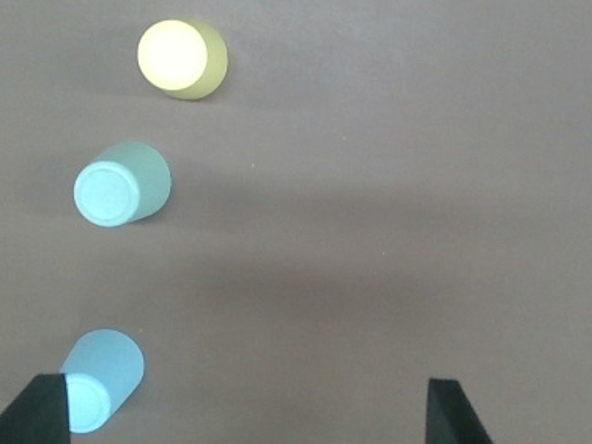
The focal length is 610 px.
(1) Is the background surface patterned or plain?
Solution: Plain, with a few tiny specks
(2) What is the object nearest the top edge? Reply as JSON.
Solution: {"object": "yellow cup"}
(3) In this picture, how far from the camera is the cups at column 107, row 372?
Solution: 22.4 in from the camera.
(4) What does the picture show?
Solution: Three upside-down cups, yellow, pale teal and blue, stand on a grey-brown surface, with dark gripper fingers at the bottom edge.
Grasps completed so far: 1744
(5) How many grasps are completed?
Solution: 1744 grasps
